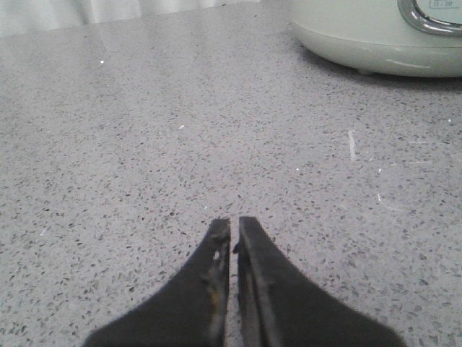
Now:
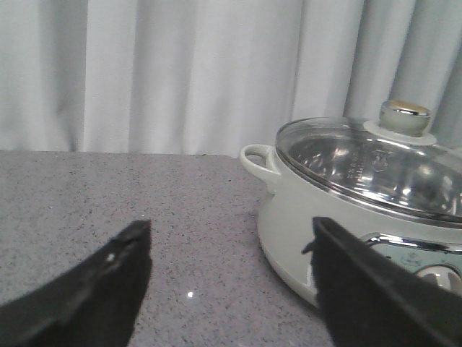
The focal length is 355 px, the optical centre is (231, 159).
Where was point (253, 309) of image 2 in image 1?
[296, 89]
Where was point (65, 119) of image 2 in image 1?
out of view
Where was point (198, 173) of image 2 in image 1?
[220, 17]
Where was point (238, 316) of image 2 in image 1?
[281, 96]
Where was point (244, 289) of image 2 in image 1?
[284, 79]
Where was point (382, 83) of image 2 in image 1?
out of view
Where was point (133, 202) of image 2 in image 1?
[153, 45]
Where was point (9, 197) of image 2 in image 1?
[27, 61]
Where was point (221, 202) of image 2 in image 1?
[249, 31]
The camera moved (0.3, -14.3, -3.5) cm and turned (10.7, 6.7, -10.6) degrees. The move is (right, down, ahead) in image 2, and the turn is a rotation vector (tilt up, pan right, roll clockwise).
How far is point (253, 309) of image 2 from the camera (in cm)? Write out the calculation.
Same point in image 1: (296, 89)
Lens distortion: small
Without the rotation = (296, 89) rotated by (-10.7, -6.7, 10.6) degrees = (259, 165)
Parallax in y = 165 - 309 = -144 px
Pixels from centre = 165 - 159 = 6 px
Depth = (focal length * move down - pixels from centre * move ahead) / parallax = (355 * (-14.3) - 6 * (-3.5)) / (-144) = (-5076.5 - (-21)) / (-144) = -5055.5 / (-144) = 35.1 cm
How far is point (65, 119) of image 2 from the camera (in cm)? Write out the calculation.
Same point in image 1: out of view, so can't triangulate
Depth ≈ 61.8 cm
